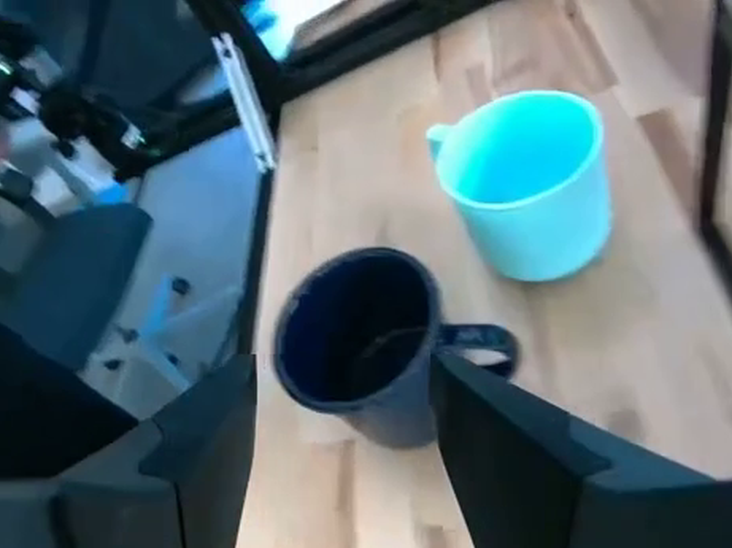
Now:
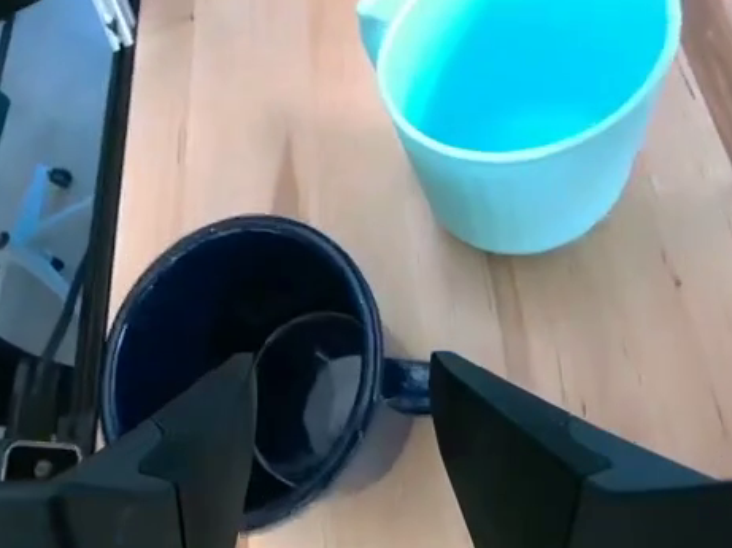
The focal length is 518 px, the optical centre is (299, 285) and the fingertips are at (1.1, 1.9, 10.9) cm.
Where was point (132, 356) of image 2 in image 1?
[286, 360]
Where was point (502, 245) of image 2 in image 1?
[528, 274]
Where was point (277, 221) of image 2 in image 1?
[386, 250]
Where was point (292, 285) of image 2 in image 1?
[391, 304]
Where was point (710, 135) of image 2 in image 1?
[669, 203]
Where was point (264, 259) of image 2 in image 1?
[374, 285]
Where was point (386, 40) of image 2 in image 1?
[441, 150]
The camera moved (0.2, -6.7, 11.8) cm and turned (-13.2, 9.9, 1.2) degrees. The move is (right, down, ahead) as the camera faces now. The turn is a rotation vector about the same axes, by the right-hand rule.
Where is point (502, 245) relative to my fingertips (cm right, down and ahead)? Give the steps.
Match in image 1: (528, 274)
Lens distortion: small
Without the rotation = (528, 274) rotated by (13.2, -9.9, -1.2) degrees = (431, 152)
Parallax in y = 152 - 245 = -93 px
Pixels from centre = 152 - 285 = -133 px
Depth = (focal length · move down - pixels from centre · move ahead) / parallax = (518 · (-6.7) - (-133) · 11.8) / (-93) = (-3470.6 - (-1569.4)) / (-93) = -1901.2 / (-93) = 20.4 cm
Right of the camera = (x - centre x) · depth / focal length = (502 - 299) · 20.4 / 518 = 8.0 cm
Down from the camera = (y - centre y) · depth / focal length = (245 - 285) · 20.4 / 518 = -1.6 cm
From the fingertips = (right, down, depth) - fingertips = (8.0, -1.6, 20.4) - (1.1, 1.9, 10.9) = (6.9, -3.5, 9.5) cm
Would the fingertips close on that exact spot? no
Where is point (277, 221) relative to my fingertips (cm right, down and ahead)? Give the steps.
Match in image 1: (386, 250)
Lens distortion: small
Without the rotation = (386, 250) rotated by (13.2, -9.9, -1.2) degrees = (295, 126)
Parallax in y = 126 - 221 = -95 px
Pixels from centre = 126 - 285 = -159 px
Depth = (focal length · move down - pixels from centre · move ahead) / parallax = (518 · (-6.7) - (-159) · 11.8) / (-95) = (-3470.6 - (-1876.2)) / (-95) = -1594.4 / (-95) = 16.8 cm
Right of the camera = (x - centre x) · depth / focal length = (277 - 299) · 16.8 / 518 = -0.7 cm
Down from the camera = (y - centre y) · depth / focal length = (221 - 285) · 16.8 / 518 = -2.1 cm
From the fingertips = (right, down, depth) - fingertips = (-0.7, -2.1, 16.8) - (1.1, 1.9, 10.9) = (-1.8, -4.0, 5.9) cm
Would the fingertips close on that exact spot? no
